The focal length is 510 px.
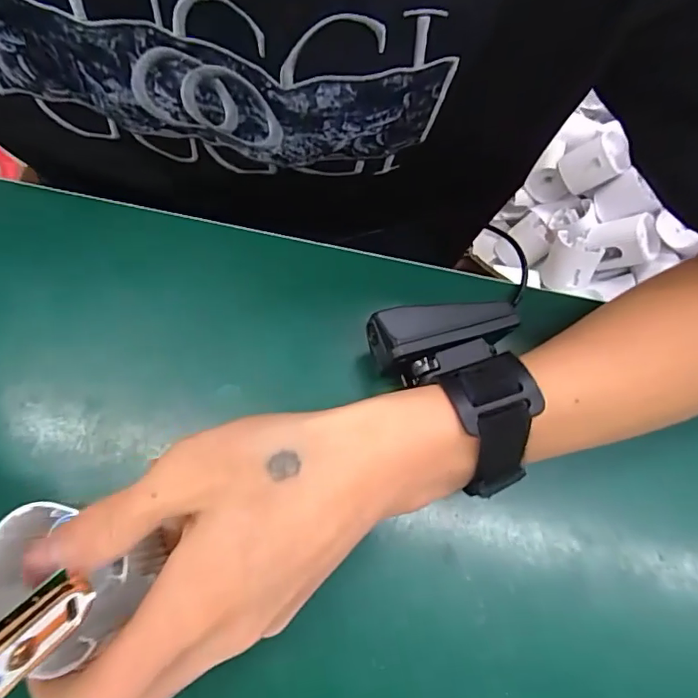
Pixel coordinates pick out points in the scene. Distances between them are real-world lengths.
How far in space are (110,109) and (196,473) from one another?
0.611 feet

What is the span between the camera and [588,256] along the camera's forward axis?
0.62 meters

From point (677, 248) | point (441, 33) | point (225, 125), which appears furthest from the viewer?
point (677, 248)

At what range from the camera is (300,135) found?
241 millimetres

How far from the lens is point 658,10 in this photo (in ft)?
0.57

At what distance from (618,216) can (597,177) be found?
55 mm

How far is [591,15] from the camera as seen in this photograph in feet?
0.61

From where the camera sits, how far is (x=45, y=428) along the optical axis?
269 mm

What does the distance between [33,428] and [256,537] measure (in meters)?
0.17

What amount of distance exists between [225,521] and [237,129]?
185 mm

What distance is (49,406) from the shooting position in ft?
0.90

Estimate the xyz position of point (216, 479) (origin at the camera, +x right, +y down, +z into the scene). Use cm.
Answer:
(-4.8, 4.7, 18.4)

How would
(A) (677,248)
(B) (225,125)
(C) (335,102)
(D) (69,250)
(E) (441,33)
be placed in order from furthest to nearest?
(A) (677,248) → (D) (69,250) → (B) (225,125) → (C) (335,102) → (E) (441,33)

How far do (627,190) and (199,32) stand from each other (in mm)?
574

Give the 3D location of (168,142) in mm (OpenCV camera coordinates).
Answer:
(-99, -113, 279)

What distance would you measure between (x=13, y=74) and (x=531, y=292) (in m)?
0.29

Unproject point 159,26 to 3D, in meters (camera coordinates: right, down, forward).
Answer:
(-0.078, -0.133, 0.210)

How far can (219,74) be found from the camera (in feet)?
0.73

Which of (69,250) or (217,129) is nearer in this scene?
(217,129)

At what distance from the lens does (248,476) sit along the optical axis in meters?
0.18

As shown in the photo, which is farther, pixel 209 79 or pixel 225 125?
pixel 225 125

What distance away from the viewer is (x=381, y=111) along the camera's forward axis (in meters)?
0.23

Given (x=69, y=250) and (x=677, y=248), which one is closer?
(x=69, y=250)
